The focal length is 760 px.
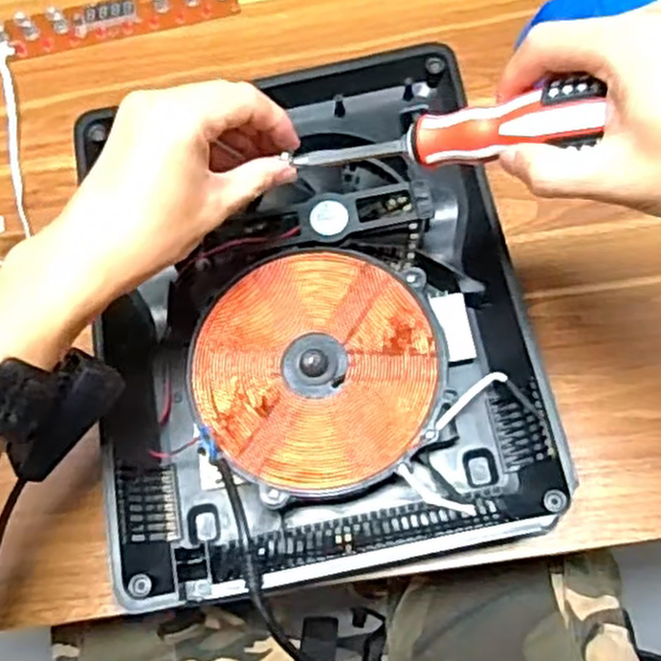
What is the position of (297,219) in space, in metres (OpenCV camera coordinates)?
(-0.022, -0.074, 0.519)

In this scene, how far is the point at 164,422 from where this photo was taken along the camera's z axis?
510 millimetres

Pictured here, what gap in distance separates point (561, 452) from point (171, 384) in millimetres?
257

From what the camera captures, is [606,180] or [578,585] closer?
[606,180]

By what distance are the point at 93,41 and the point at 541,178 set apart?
1.518 feet

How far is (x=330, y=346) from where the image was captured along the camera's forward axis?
477 millimetres

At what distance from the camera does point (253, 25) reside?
639 mm

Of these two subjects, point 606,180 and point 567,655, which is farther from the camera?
point 567,655

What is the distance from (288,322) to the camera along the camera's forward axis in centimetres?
48.4

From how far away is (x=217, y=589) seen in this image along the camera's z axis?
0.431m

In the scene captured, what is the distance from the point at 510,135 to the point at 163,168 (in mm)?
164

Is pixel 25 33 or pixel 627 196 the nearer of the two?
pixel 627 196

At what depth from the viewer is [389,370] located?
1.540 ft

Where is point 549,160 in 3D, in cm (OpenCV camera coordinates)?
(9.4, -7.3, 32.6)

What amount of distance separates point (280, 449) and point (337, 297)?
104 mm

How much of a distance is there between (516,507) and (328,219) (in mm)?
223

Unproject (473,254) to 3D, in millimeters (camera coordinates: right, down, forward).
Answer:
(96, -51, 512)

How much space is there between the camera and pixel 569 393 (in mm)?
508

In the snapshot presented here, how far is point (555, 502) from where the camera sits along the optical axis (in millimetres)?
433

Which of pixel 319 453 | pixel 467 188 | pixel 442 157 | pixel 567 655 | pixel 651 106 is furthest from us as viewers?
pixel 567 655

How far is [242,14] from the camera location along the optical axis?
64.2 centimetres

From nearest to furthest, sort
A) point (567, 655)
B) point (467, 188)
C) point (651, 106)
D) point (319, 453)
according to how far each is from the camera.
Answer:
point (651, 106) → point (319, 453) → point (467, 188) → point (567, 655)

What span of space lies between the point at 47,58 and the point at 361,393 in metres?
0.400
